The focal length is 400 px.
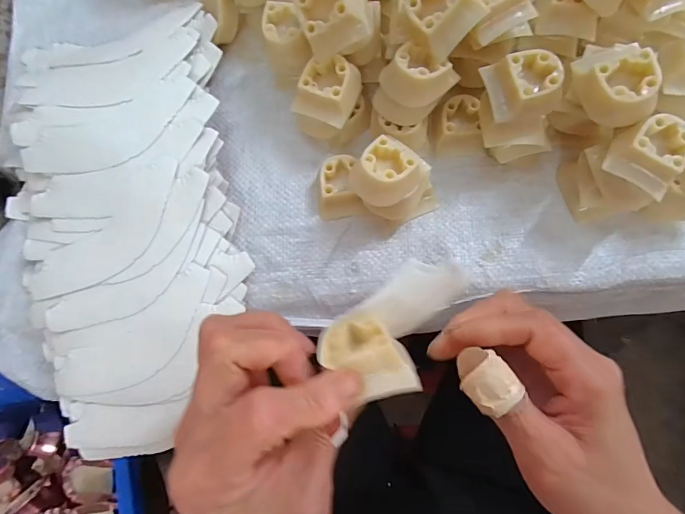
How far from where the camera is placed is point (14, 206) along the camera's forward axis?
277 mm

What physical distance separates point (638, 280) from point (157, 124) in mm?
339

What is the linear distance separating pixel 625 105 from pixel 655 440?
1017 mm

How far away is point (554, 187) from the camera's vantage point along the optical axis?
0.908ft

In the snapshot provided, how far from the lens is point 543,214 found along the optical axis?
0.271 metres

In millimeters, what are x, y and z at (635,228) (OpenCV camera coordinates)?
(201, -20, 268)

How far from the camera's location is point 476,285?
10.54 inches

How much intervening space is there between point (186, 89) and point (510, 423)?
0.281m

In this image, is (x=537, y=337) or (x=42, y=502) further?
(x=42, y=502)

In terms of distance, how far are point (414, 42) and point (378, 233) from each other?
0.122m

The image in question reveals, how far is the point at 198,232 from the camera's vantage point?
0.852 ft

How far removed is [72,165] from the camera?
0.265 m

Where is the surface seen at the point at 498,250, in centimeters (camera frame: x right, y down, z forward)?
(10.7, -0.5, 27.0)

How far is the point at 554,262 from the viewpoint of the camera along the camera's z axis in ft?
0.874

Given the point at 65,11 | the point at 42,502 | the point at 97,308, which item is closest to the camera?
the point at 97,308

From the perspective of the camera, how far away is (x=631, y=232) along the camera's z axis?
267 millimetres

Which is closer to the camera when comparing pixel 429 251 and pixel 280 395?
pixel 280 395

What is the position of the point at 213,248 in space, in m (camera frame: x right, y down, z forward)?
(-0.084, -0.006, 0.261)

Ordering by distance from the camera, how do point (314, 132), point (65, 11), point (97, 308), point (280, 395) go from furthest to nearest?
1. point (65, 11)
2. point (314, 132)
3. point (97, 308)
4. point (280, 395)

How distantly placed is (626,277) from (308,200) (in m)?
0.222

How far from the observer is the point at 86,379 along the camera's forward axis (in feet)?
0.841

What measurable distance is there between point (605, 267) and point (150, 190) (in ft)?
1.002
